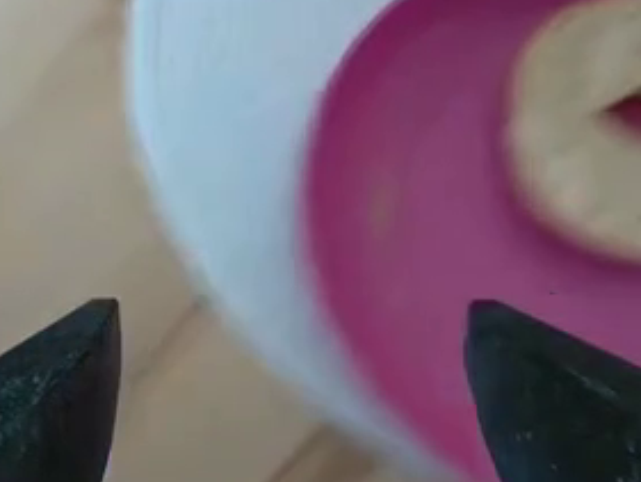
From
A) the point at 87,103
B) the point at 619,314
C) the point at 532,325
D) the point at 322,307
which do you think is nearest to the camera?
the point at 532,325

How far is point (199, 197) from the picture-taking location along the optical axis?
0.265 m

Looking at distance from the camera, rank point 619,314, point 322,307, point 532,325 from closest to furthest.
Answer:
point 532,325 < point 322,307 < point 619,314

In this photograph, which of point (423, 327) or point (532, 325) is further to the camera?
point (423, 327)

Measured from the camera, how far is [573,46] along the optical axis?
256 millimetres

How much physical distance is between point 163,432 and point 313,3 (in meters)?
0.171

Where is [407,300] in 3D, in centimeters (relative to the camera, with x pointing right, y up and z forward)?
(2.7, -1.9, 24.8)

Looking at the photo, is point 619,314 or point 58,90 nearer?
point 619,314

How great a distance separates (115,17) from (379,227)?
13.9 centimetres

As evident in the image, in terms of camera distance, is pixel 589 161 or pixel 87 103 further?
pixel 87 103

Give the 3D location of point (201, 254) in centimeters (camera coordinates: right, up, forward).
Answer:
(-4.3, -0.5, 25.9)

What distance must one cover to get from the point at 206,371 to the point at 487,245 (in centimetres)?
10.3

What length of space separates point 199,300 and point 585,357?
0.182m

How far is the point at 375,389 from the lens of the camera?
0.220m

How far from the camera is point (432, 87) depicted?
26.8 centimetres

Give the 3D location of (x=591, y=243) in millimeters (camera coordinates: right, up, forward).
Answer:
(81, 0, 235)

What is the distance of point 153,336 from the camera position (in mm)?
253

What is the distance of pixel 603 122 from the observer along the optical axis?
0.844 ft

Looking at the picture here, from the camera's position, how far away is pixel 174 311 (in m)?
0.256

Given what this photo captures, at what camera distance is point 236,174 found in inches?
10.56

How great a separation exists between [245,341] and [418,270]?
63 millimetres

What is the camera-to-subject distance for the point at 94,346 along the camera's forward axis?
0.288 ft

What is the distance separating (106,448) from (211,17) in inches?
8.83
